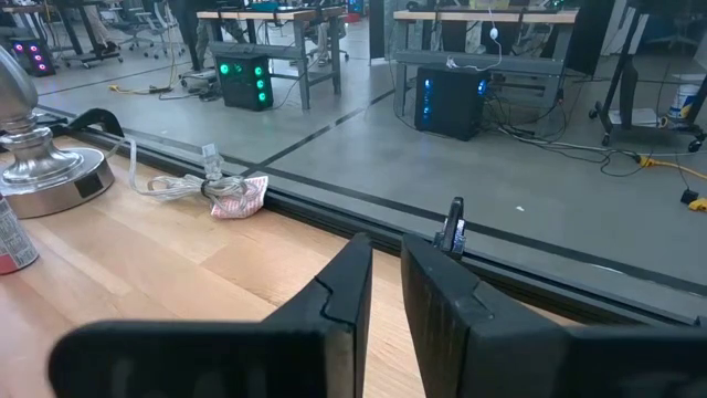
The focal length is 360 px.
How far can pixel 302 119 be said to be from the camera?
2.816 metres

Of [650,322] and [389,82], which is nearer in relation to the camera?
[650,322]

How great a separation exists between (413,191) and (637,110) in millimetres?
1793

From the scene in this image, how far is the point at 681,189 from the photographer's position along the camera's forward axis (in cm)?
180.9

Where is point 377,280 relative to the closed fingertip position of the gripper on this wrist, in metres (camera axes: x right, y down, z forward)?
(0.010, 0.051, 0.208)

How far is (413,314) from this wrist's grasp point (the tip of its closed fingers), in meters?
0.022

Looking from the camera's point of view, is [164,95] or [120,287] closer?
[120,287]

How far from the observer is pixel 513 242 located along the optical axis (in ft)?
4.883

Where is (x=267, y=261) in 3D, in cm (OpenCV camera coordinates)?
(-8.0, 5.7, 33.8)

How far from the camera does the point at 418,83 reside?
2522 mm

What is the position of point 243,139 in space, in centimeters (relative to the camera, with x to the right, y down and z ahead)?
(-76.4, -42.4, 249.9)

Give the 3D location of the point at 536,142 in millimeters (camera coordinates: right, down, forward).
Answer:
(1200, -385, 2347)

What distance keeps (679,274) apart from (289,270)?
1.602m

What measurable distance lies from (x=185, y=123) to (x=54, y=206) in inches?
104.17

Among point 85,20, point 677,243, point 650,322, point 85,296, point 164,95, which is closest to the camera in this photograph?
point 650,322

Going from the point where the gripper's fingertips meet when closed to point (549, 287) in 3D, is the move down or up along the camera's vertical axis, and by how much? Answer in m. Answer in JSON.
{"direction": "down", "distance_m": 0.050}

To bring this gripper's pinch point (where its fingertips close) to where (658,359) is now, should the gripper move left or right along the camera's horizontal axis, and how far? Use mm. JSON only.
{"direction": "right", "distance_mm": 20}

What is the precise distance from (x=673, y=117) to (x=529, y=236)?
1.640 meters

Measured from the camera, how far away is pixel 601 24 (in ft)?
7.843

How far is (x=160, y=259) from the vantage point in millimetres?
346

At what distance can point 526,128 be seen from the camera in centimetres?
253.9

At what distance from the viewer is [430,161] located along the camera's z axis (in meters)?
2.147

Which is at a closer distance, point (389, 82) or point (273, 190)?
point (273, 190)

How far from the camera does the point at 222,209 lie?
1.298 ft

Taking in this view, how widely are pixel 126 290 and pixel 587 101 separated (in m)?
3.515

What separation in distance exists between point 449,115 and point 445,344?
255.0 cm

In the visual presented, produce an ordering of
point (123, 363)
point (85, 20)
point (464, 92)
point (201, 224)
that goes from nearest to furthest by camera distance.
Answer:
point (123, 363), point (201, 224), point (464, 92), point (85, 20)
